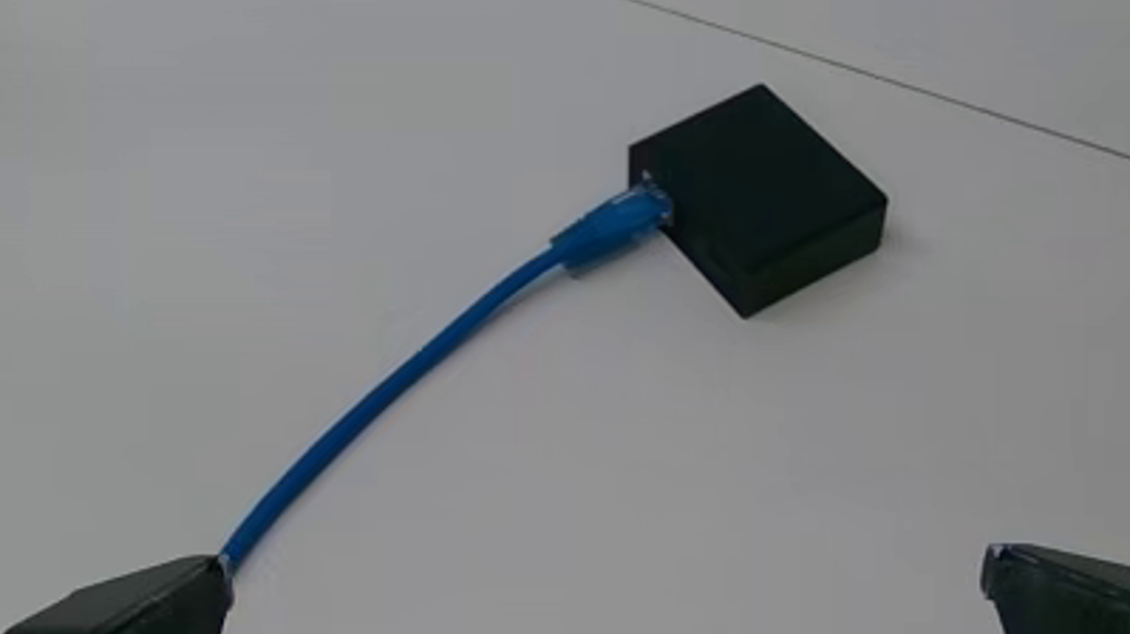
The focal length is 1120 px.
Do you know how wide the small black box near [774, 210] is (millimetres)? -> About 47 millimetres.
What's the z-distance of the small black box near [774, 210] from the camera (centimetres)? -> About 27.5 centimetres.
